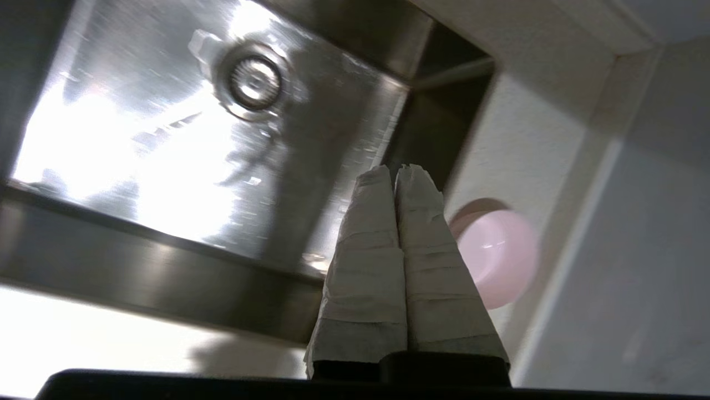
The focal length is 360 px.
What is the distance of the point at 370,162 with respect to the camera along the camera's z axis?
0.618 meters

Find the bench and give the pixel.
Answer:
[532,128]

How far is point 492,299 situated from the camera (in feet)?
1.445

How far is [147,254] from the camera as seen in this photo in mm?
480

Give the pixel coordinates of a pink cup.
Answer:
(497, 259)

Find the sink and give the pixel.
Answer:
(166, 167)

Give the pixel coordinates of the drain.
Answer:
(253, 82)
